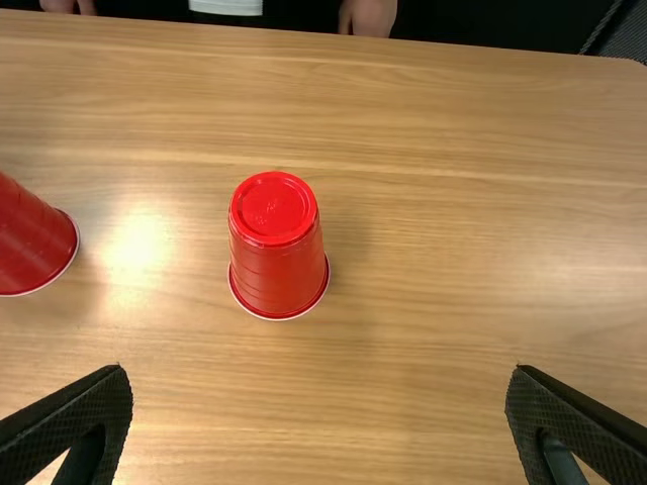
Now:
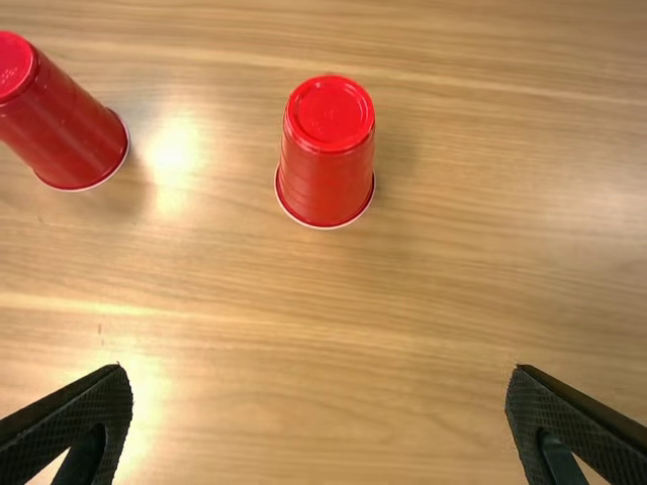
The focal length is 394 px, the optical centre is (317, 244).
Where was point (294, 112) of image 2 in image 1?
[238, 209]
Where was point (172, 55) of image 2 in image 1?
[127, 156]
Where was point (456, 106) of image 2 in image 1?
[402, 192]
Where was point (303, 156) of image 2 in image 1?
[250, 250]
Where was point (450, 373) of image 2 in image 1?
[423, 471]
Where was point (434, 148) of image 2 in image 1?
[385, 232]
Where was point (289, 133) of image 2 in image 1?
[234, 229]
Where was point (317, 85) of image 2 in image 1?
[259, 182]
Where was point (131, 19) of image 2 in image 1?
[89, 126]
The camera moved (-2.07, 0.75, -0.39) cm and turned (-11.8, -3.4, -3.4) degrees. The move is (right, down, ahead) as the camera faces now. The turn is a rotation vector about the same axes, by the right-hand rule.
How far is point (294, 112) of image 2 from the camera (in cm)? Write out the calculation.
Same point in image 1: (238, 209)
Lens distortion: small
Corrected for the turn = (238, 209) rotated by (11.8, 3.4, 3.4) degrees = (264, 121)
Disparity in x = 264 - 294 = -30 px
Pixels from centre = 264 - 317 = -53 px
Depth = (focal length * move right - pixels from centre * move ahead) / disparity = (394 * (-2.07) - (-53) * (-0.39)) / (-30) = (-815.58 - 20.67) / (-30) = -836.25 / (-30) = 27.9 cm
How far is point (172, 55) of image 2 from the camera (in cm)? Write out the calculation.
Same point in image 1: (127, 156)
Lens distortion: small
Corrected for the turn = (127, 156) rotated by (11.8, 3.4, 3.4) degrees = (151, 58)
Disparity in x = 151 - 172 = -21 px
Pixels from centre = 151 - 317 = -166 px
Depth = (focal length * move right - pixels from centre * move ahead) / disparity = (394 * (-2.07) - (-166) * (-0.39)) / (-21) = (-815.58 - 64.74) / (-21) = -880.32 / (-21) = 41.9 cm
